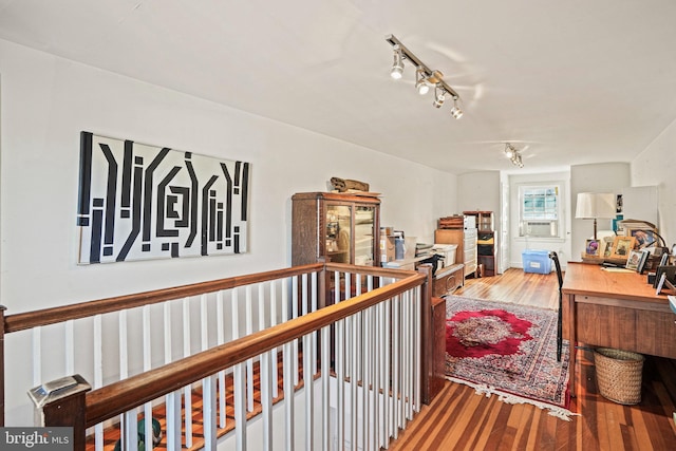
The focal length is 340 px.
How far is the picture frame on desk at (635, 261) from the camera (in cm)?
334.6
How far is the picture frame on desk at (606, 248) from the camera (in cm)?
395.7
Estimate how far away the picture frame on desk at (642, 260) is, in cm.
308.8
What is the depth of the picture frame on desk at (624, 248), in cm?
371.5
